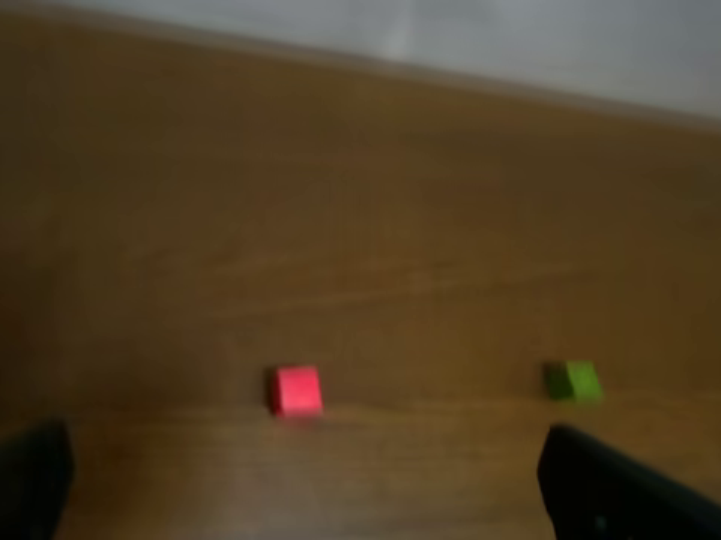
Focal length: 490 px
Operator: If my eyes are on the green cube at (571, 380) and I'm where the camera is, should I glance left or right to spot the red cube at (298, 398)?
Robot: left
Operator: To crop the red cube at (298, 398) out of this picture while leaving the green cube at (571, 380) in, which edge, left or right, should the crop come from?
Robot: left
